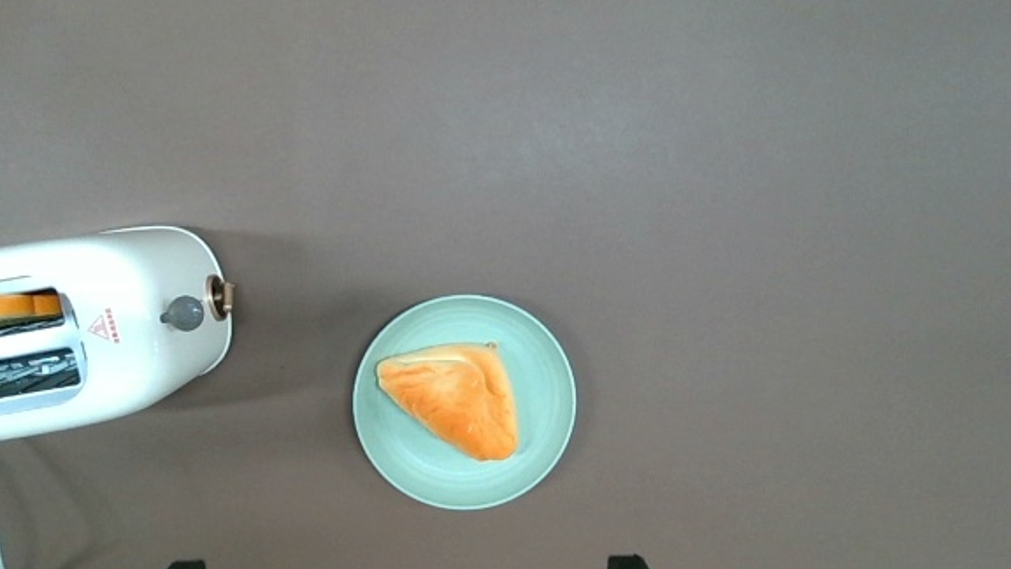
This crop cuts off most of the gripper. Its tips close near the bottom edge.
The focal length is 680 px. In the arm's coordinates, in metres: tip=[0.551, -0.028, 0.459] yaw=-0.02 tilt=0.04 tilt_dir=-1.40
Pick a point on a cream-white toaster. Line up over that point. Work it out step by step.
Cream-white toaster: at (51, 338)
Going straight down, the gripper lands at: (445, 294)
Error right in the picture ≈ -0.264 m
Error up in the picture ≈ -0.002 m
Picture right, in the arm's axes = (cos(yaw), sin(yaw)) = (cos(-0.02), sin(-0.02)) = (1.000, -0.020)
Picture up, in the arm's axes = (-sin(yaw), cos(yaw)) = (0.020, 1.000)
Move = error right × picture right + error up × picture up = -0.264 × (1.000, -0.020) + (-0.002) × (0.020, 1.000) = (-0.264, 0.003) m
Target = tip + move = (0.551, -0.028) + (-0.264, 0.003) = (0.287, -0.025) m
Length of the move = √((-0.264)² + 0.003²) = 0.264 m
Lined up before moving (within 0.02 m)? 0.264 ≥ 0.02, so no
